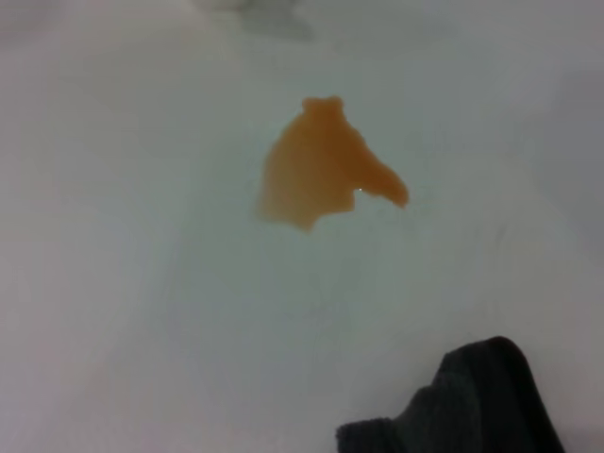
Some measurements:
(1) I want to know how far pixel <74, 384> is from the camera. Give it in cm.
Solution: roughly 20.6 cm
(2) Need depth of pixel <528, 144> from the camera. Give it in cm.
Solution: roughly 25.5 cm
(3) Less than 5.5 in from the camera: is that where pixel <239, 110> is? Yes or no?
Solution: no
